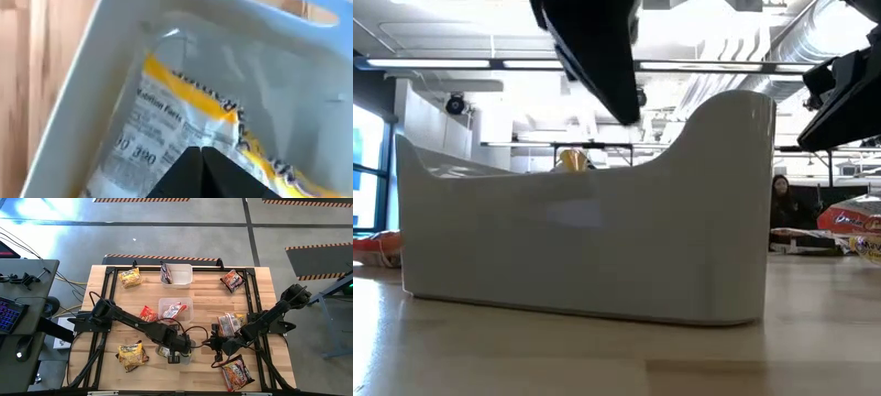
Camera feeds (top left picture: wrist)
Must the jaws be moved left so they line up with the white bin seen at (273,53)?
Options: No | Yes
No
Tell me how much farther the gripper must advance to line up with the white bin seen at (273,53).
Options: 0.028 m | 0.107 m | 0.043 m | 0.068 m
0.107 m
